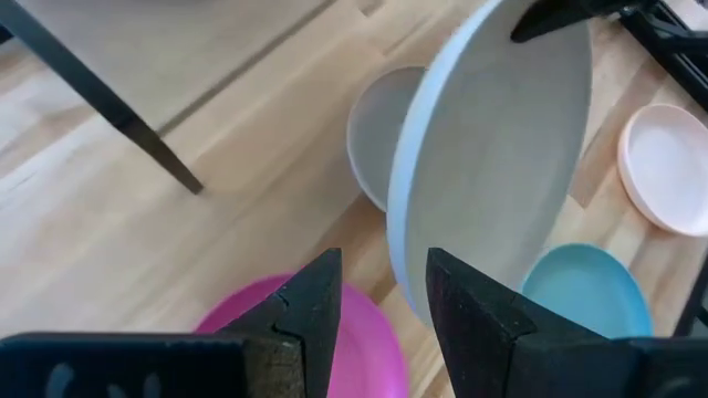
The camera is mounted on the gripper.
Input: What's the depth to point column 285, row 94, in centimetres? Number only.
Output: 37.1
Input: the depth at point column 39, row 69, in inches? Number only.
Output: 12.3
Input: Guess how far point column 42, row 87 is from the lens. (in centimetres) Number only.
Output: 31.0
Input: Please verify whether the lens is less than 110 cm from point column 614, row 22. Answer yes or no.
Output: yes
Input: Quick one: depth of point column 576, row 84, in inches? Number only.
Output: 9.5
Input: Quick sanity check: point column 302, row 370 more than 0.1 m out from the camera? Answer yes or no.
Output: no
